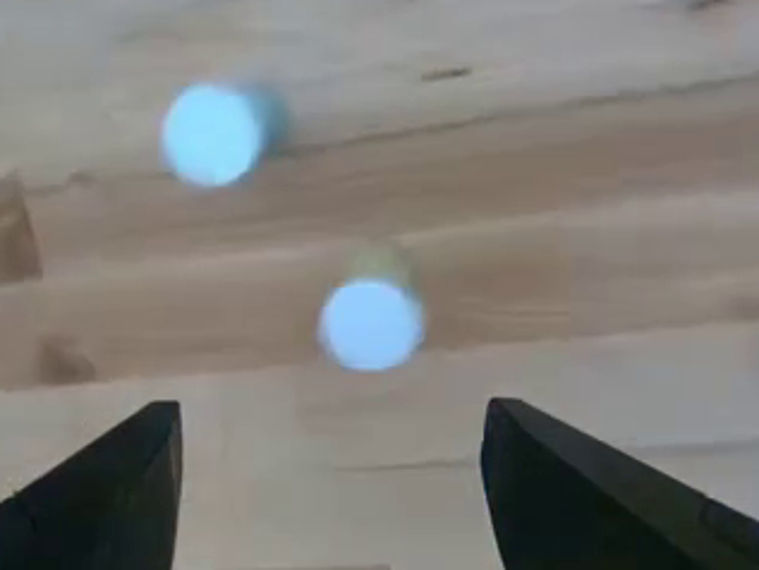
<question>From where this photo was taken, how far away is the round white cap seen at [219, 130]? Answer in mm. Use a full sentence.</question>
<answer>The depth of the round white cap seen at [219, 130] is 202 millimeters.</answer>
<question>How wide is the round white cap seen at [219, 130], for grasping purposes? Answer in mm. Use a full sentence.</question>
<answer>A grasp on the round white cap seen at [219, 130] requires a jaw opening of about 29 millimeters.</answer>
